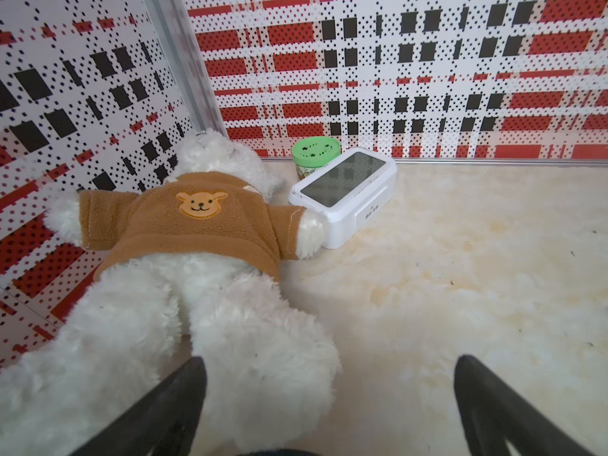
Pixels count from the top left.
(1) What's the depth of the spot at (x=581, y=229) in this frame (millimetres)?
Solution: Roughly 251 millimetres.
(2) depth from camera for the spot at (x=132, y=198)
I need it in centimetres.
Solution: About 25.3 centimetres.
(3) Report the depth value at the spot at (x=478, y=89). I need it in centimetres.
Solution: 36.0 centimetres or so.
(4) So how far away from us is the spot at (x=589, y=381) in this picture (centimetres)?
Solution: The depth is 15.9 centimetres.
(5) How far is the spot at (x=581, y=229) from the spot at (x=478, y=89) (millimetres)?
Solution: ~230 millimetres
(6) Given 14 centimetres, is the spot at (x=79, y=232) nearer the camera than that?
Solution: no
